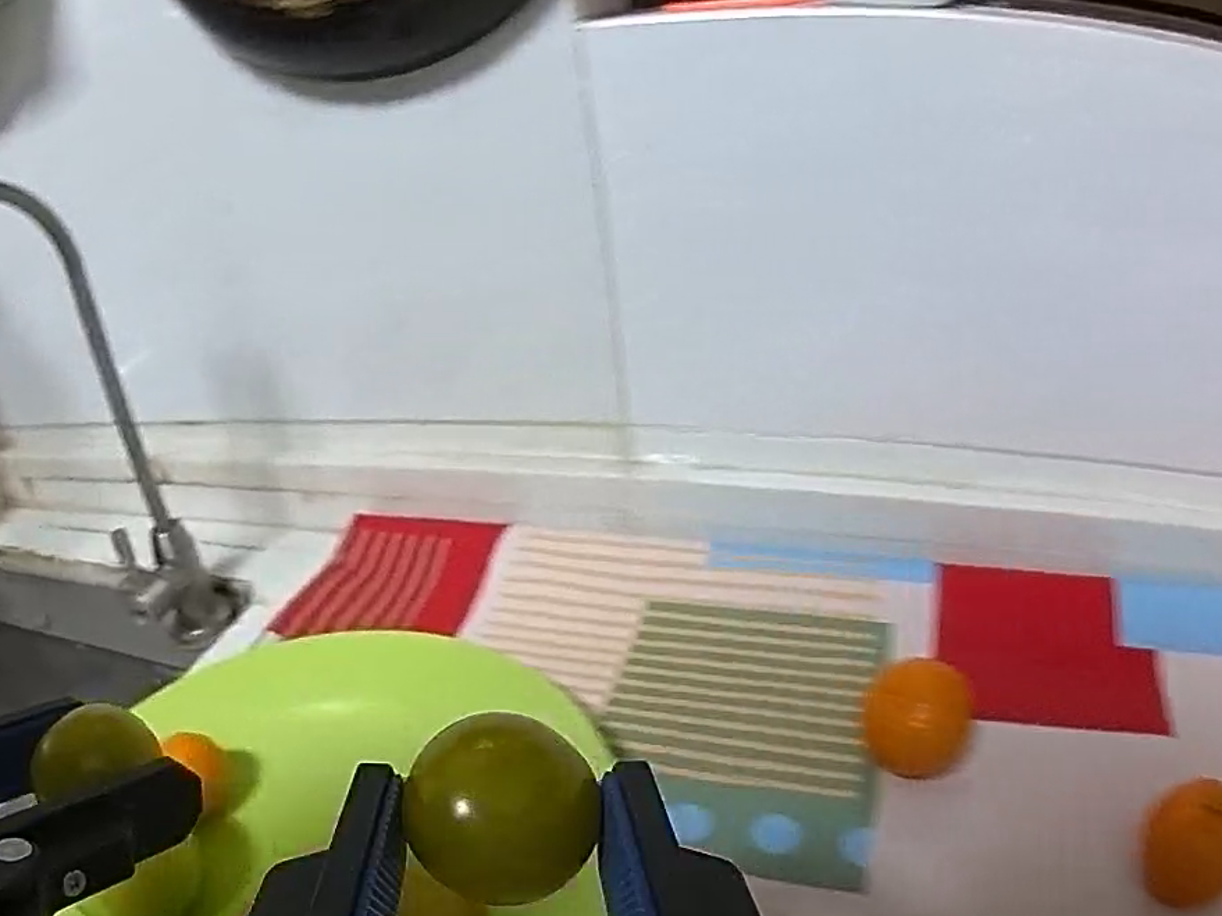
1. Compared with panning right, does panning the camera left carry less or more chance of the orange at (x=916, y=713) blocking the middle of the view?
less
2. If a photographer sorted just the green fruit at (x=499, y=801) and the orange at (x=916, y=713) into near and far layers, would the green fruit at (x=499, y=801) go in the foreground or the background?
the foreground
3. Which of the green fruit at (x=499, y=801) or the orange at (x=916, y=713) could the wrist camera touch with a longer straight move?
the orange
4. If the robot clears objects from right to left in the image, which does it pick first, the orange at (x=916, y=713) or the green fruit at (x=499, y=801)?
the orange
